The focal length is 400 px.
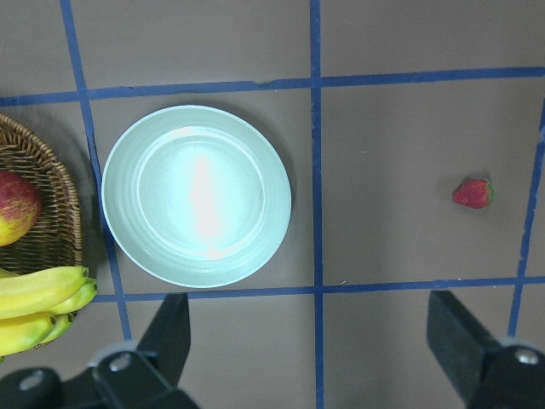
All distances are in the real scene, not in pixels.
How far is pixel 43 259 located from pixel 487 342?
0.471 metres

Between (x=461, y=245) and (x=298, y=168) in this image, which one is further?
(x=461, y=245)

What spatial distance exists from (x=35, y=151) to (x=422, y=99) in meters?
0.398

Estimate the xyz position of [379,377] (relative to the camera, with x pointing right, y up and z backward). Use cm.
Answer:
(12.9, -22.4, -51.2)

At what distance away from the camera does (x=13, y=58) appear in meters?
0.394

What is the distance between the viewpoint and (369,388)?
0.518 m

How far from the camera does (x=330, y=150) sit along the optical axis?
42.2 cm

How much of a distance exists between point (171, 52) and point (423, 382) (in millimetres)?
496

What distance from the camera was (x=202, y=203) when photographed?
0.431m

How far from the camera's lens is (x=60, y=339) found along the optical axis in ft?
1.623

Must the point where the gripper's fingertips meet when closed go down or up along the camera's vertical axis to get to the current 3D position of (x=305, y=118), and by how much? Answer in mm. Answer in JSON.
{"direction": "up", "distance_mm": 126}

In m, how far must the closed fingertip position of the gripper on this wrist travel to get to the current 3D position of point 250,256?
0.284

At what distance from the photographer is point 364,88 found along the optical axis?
40.3 centimetres

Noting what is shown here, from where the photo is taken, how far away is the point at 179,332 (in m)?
0.131

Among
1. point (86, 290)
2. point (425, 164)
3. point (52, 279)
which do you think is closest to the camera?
point (52, 279)

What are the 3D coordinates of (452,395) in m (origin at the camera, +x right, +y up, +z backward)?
(0.228, -0.253, -0.522)

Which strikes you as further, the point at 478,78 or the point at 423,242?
the point at 423,242

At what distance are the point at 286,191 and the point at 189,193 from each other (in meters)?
0.105

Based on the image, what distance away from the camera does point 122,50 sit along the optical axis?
0.392 meters

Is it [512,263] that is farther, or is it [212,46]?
[512,263]

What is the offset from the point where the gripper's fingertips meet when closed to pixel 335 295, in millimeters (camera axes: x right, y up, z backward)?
(56, -71, -316)

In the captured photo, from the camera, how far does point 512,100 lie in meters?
0.407

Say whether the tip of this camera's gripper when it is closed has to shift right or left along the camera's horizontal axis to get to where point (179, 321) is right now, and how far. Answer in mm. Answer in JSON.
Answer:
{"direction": "left", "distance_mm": 44}

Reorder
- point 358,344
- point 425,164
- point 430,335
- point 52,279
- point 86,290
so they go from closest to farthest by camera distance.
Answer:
point 430,335 → point 52,279 → point 86,290 → point 425,164 → point 358,344

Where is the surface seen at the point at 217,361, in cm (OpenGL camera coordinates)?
(-7.8, -20.1, -50.4)

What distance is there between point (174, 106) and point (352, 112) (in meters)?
0.182

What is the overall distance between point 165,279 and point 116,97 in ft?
0.652
